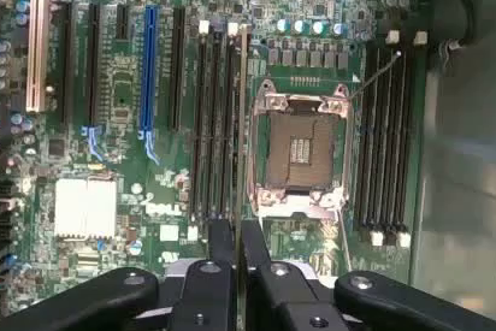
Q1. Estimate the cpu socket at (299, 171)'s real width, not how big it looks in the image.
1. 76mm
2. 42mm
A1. 1. 76mm

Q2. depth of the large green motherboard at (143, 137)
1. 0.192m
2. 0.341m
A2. 2. 0.341m

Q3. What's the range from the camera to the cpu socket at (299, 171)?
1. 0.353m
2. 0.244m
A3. 1. 0.353m

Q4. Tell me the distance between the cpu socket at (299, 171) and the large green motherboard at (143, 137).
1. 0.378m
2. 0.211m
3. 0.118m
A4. 3. 0.118m

